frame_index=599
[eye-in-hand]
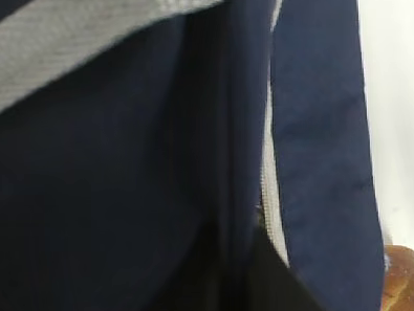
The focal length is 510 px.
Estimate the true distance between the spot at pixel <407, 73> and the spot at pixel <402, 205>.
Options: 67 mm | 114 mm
114 mm
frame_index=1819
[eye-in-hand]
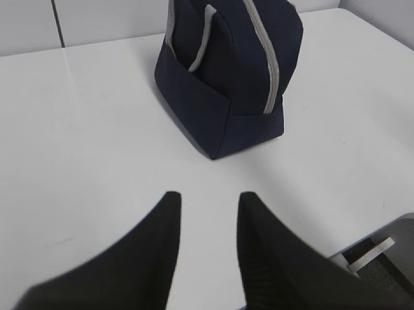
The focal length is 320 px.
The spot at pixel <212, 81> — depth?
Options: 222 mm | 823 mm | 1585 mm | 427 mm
427 mm
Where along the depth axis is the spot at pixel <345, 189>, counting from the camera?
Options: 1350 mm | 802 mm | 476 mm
476 mm
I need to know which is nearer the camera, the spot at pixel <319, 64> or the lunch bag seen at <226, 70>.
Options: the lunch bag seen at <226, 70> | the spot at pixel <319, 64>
the lunch bag seen at <226, 70>
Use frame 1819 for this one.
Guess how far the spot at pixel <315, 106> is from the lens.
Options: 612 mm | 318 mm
612 mm
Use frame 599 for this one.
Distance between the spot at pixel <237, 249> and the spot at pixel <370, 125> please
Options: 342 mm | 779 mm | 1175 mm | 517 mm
342 mm
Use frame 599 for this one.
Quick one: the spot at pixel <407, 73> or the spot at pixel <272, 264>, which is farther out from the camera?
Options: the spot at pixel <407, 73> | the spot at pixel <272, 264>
the spot at pixel <407, 73>
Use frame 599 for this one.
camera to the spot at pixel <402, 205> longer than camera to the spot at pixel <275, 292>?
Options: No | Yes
Yes
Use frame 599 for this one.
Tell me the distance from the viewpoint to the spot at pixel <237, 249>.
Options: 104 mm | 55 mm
104 mm
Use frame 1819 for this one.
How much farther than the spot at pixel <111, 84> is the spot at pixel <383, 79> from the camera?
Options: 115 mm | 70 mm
115 mm
